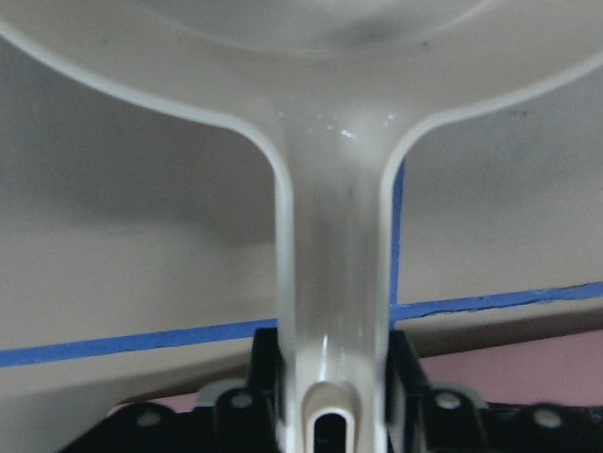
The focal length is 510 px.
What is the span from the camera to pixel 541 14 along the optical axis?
5.92 inches

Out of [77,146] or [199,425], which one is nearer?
[199,425]

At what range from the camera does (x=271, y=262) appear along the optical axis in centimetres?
21.9

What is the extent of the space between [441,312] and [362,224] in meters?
0.115

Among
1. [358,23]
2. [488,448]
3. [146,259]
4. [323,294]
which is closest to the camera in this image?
[488,448]

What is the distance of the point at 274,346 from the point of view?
0.137 metres

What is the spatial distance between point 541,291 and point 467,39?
0.135 metres

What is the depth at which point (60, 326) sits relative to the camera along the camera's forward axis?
0.217 meters

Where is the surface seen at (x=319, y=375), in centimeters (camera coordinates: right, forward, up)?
(0.5, 14.8, -4.3)

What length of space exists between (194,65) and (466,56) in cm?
8.2

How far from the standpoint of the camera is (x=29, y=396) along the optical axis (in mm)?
229

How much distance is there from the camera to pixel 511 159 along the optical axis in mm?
215

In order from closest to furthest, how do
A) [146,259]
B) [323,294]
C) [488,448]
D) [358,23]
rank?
[488,448] < [323,294] < [358,23] < [146,259]

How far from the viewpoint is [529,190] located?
222mm

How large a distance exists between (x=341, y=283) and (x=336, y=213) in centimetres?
2.0

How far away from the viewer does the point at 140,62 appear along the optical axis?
140 millimetres

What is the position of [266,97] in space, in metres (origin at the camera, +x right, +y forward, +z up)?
(-0.010, 0.152, 0.038)

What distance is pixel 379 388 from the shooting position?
0.459 feet

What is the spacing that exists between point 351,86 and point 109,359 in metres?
0.162

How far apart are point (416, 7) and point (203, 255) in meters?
0.123

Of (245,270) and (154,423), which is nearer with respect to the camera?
(154,423)

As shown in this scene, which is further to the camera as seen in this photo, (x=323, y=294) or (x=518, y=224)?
(x=518, y=224)

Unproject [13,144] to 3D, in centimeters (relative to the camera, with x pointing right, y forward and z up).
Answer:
(-10.5, 18.4, 3.0)
